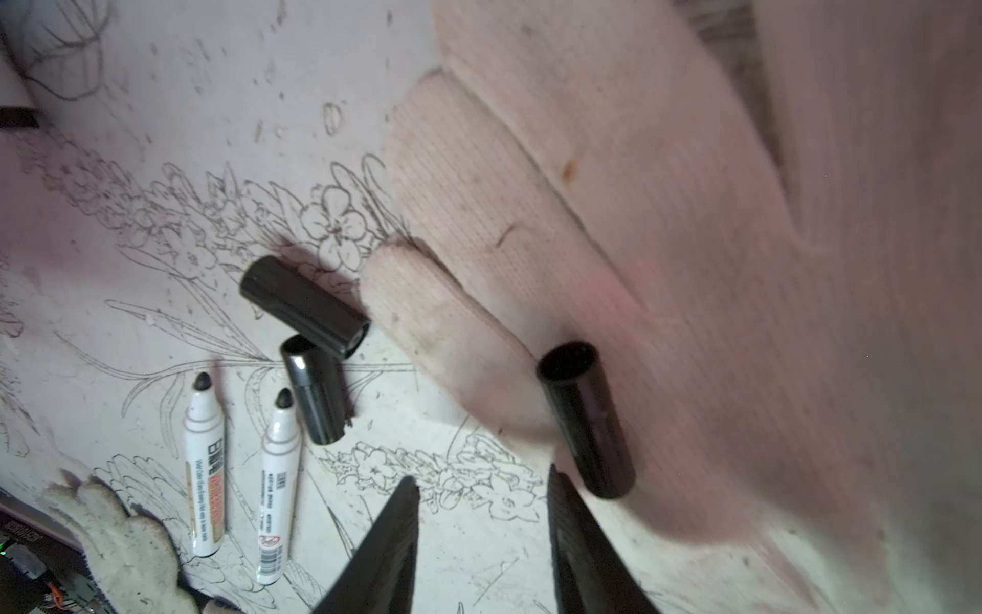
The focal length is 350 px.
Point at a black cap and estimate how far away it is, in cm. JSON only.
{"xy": [571, 372], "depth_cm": 7.4}
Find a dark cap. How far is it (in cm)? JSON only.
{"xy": [315, 372], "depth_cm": 10.4}
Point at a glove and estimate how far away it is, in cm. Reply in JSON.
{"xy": [775, 310], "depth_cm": 6.5}
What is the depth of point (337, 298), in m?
0.104
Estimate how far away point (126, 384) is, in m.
0.163
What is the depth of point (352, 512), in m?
0.147
